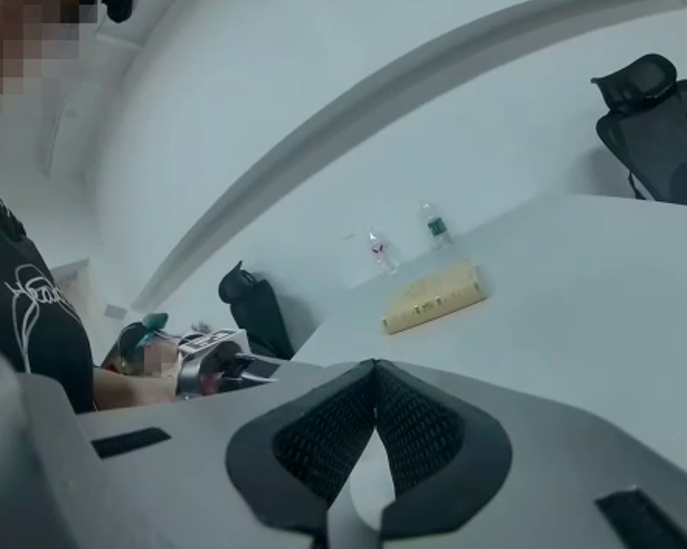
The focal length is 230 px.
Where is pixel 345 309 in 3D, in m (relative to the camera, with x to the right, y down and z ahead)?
(0.005, 0.132, 0.888)

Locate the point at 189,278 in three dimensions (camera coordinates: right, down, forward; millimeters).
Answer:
(-1100, 44, 1577)

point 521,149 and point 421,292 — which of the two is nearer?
point 421,292

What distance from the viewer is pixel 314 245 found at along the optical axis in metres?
1.144

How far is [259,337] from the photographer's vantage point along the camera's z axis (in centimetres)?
117.9

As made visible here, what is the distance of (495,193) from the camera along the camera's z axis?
786 mm

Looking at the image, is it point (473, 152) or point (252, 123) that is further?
point (252, 123)

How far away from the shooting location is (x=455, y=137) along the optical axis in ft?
2.522

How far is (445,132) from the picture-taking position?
0.775 metres

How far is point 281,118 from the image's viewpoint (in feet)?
2.778

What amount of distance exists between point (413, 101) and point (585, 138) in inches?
29.62

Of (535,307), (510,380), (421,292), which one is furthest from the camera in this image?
(421,292)

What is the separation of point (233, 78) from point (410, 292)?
1.225 meters

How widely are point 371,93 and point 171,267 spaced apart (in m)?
1.743

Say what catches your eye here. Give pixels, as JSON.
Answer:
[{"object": "office chair", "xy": [673, 151]}]

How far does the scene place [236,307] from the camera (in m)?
1.342

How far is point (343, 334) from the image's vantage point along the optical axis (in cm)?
66.2

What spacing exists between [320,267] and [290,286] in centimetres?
22.0
